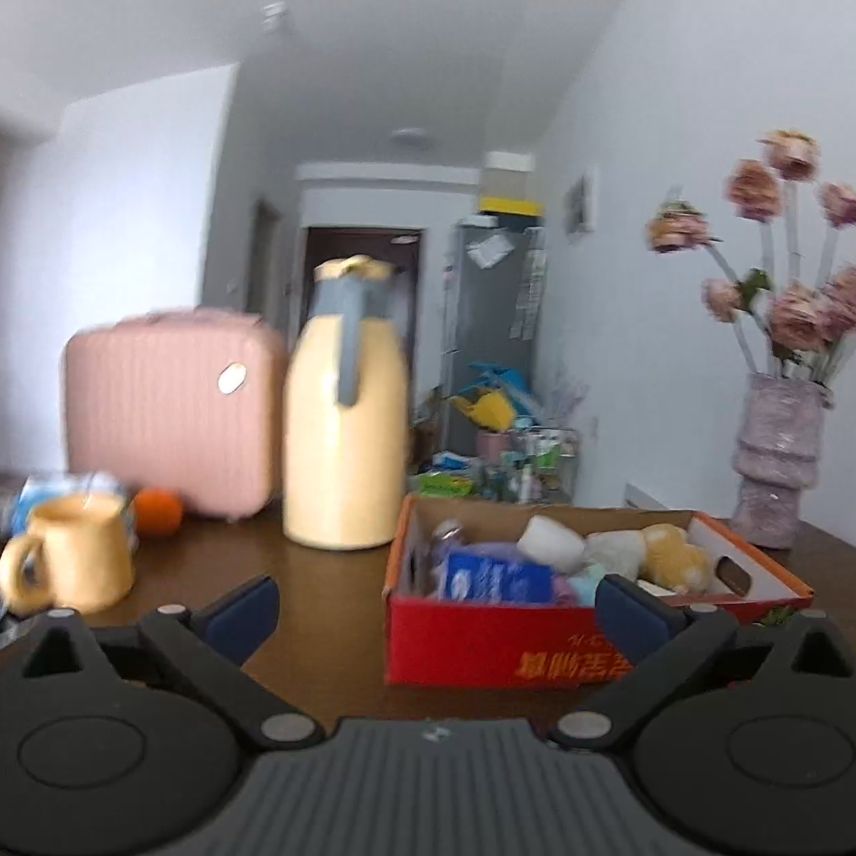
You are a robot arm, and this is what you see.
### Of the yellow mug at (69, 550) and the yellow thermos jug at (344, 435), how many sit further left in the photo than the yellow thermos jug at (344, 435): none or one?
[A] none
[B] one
[B] one

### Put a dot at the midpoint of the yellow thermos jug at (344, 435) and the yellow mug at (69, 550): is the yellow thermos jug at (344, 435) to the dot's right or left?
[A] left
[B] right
[B] right

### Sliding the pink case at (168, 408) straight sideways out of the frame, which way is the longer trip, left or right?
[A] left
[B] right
[B] right

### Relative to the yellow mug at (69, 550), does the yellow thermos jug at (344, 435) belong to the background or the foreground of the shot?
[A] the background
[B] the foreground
[A] the background

